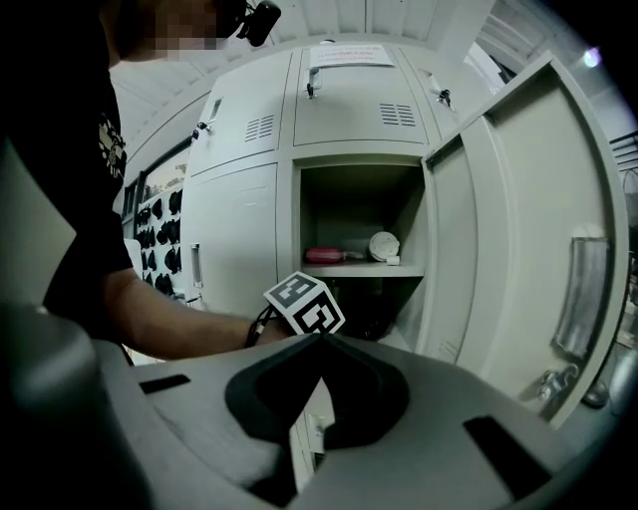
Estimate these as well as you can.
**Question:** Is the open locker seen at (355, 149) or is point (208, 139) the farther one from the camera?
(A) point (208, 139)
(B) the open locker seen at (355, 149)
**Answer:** A

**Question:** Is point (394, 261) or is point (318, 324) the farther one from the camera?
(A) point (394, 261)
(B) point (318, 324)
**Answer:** A

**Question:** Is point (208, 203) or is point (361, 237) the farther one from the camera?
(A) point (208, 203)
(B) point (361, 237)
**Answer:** B

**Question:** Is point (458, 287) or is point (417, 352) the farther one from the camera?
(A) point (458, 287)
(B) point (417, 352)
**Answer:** B

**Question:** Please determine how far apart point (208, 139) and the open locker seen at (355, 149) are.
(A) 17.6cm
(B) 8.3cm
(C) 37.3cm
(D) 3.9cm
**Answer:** C

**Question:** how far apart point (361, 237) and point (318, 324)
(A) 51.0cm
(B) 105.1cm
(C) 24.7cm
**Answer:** A

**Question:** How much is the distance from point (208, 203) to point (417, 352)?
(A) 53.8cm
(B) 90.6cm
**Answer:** A

